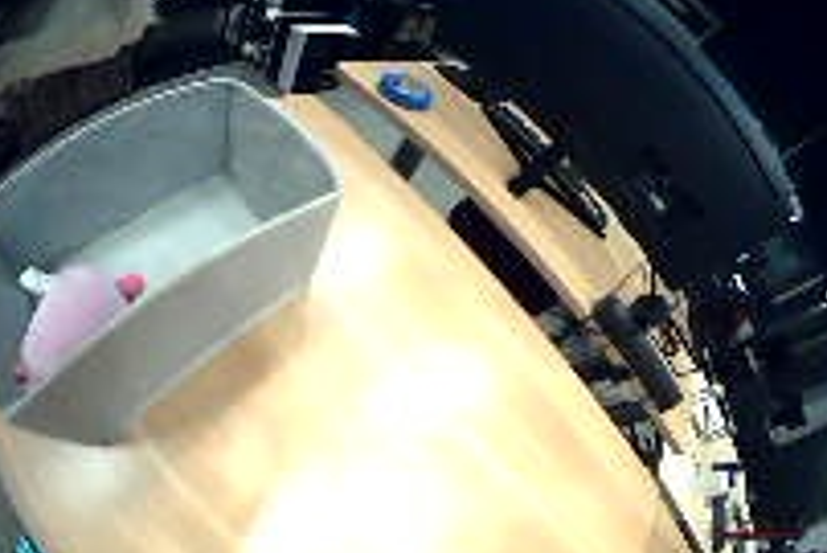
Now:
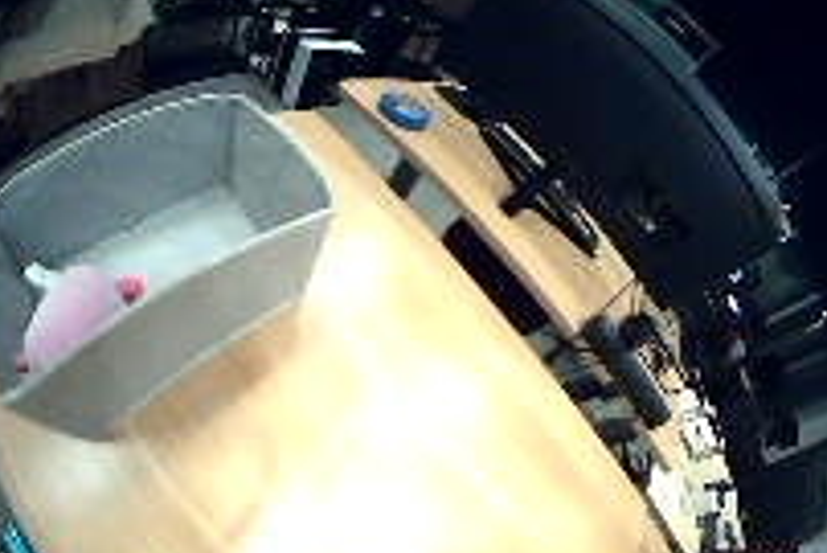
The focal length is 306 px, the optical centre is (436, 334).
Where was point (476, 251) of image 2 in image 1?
[484, 232]
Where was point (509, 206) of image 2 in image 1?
[517, 187]
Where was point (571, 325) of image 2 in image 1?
[582, 306]
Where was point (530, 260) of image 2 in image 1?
[538, 239]
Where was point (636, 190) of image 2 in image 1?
[645, 168]
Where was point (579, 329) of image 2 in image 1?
[590, 311]
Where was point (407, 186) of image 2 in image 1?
[411, 167]
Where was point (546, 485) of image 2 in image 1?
[559, 469]
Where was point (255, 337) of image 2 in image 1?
[262, 330]
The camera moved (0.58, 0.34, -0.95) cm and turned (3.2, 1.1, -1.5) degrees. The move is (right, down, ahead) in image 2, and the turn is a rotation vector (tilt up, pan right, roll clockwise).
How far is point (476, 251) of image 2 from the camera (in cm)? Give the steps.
Match in image 1: (484, 232)
Lens distortion: small
Corrected for the turn = (484, 232) rotated by (-3.2, -1.1, 1.5) degrees = (480, 252)
Parallax in x = 480 - 476 = 4 px, too small to triangulate
Depth by eye: about 97.6 cm
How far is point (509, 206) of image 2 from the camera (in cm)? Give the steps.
Match in image 1: (517, 187)
Lens distortion: too large to triangulate
Depth by eye: about 59.4 cm
